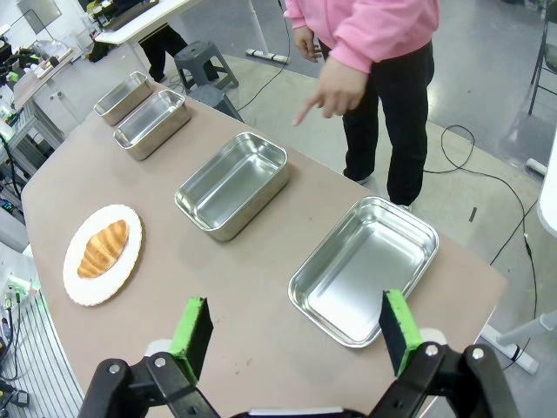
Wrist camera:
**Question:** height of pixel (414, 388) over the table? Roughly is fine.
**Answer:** It's 13 in up.

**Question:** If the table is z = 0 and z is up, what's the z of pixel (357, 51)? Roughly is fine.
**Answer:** It's 4 in up.

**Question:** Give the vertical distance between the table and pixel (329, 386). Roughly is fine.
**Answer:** Its height is 0 in.

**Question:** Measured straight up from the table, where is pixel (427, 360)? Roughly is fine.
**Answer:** Its height is 12 in.

